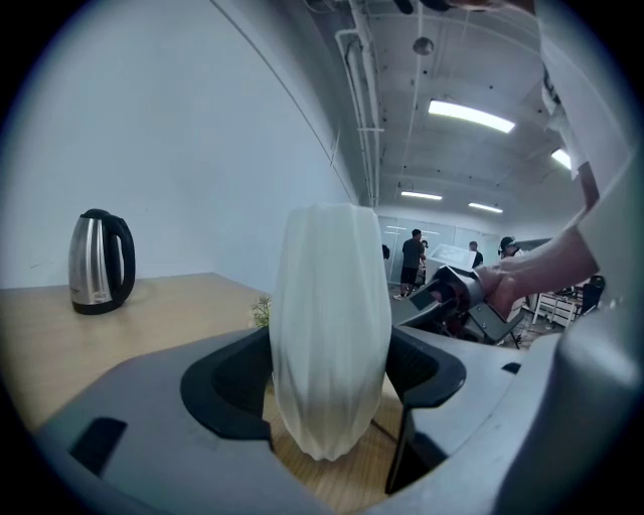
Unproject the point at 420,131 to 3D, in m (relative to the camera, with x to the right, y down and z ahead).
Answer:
(1.947, -2.570, 2.339)

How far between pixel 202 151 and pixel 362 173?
12.376 ft

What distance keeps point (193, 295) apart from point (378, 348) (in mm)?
535

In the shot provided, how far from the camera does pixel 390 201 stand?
4790mm

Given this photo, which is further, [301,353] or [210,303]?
[210,303]

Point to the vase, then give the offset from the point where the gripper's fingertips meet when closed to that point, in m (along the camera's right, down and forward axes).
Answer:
(332, 333), offset (-0.005, -0.017, -0.045)

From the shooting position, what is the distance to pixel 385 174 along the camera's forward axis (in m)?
4.141

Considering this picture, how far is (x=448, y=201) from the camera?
162.10 inches

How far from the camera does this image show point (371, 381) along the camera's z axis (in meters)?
0.064

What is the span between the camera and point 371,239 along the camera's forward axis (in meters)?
0.074

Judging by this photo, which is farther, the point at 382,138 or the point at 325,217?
the point at 382,138

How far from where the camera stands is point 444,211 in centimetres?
419.7

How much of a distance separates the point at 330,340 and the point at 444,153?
4525 millimetres

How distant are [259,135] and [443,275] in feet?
3.547

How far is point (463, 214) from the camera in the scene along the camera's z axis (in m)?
3.952

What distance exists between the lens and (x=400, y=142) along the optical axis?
2.870 metres

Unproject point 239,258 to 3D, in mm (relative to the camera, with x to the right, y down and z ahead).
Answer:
(-493, 19, 802)

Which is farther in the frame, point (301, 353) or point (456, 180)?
point (456, 180)
